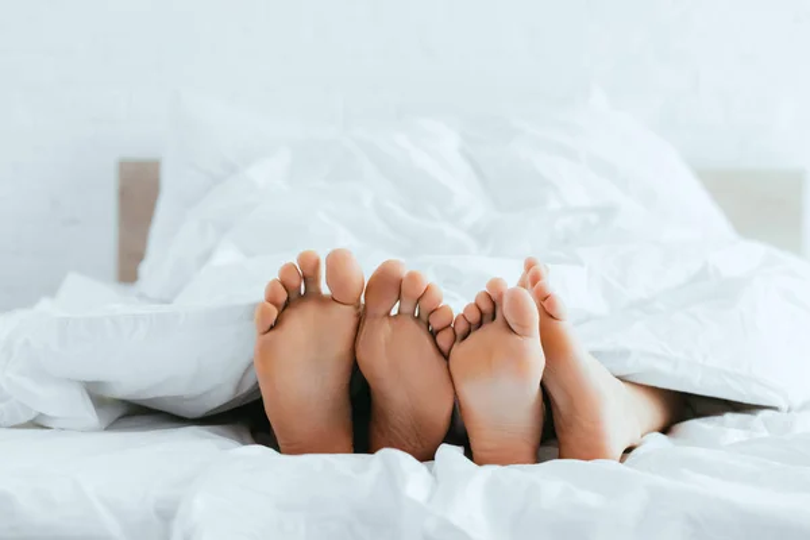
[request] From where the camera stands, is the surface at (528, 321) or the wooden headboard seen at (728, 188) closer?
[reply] The surface at (528, 321)
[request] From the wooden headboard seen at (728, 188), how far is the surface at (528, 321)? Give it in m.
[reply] Approximately 1.628 m
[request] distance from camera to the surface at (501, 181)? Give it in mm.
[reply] Approximately 2540 mm
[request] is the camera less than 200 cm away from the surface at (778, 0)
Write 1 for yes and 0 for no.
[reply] 0
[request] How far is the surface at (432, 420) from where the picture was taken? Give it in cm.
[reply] Approximately 164.0 cm
